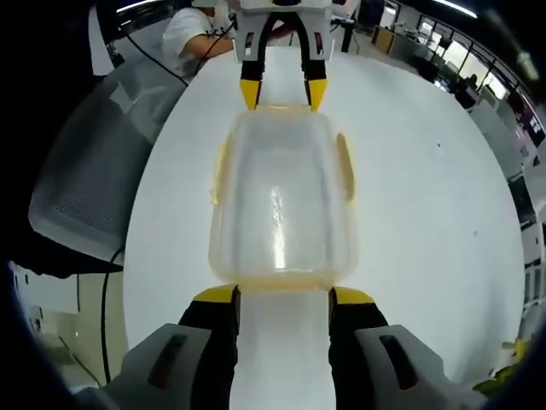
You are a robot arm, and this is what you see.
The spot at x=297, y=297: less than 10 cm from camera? no
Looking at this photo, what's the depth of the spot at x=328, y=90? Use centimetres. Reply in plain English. Measured from the camera, the spot at x=328, y=90 is 32.2 cm away.
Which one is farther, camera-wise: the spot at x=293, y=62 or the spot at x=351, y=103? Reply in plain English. Comparing the spot at x=351, y=103 and the spot at x=293, y=62, the more distant object is the spot at x=293, y=62.
